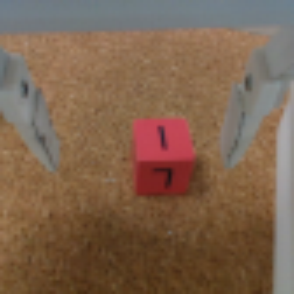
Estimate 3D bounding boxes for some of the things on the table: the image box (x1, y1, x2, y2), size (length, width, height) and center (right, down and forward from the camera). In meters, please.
1. red cube: [133, 119, 196, 196]; [0.036, 0.033, 0.037]; [0.009, 0.008, 0.235] m

